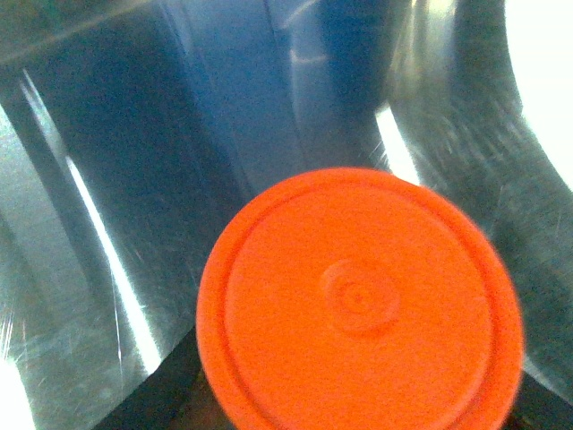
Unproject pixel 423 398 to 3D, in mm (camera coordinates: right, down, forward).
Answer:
(20, 28, 56)

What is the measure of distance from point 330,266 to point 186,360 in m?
0.031

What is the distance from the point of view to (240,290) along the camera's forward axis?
0.062 metres

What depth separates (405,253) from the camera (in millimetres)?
62

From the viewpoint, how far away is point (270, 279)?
0.203 ft

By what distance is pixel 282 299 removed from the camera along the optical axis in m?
0.061

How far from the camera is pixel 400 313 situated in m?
0.060

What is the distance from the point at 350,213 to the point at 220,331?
0.030m

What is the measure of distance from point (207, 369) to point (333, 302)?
0.024 metres

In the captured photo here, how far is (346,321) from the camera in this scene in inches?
2.37

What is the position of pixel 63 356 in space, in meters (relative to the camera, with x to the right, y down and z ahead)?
(-0.099, 0.058, 0.153)

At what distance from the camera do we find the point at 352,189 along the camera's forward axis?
0.064 m

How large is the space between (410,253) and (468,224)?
0.012m

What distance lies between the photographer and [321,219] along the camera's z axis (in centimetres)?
6.3

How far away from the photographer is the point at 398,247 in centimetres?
6.2

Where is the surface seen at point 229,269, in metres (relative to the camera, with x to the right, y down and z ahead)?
(-0.011, 0.008, 0.062)

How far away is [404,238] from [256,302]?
2.8 centimetres
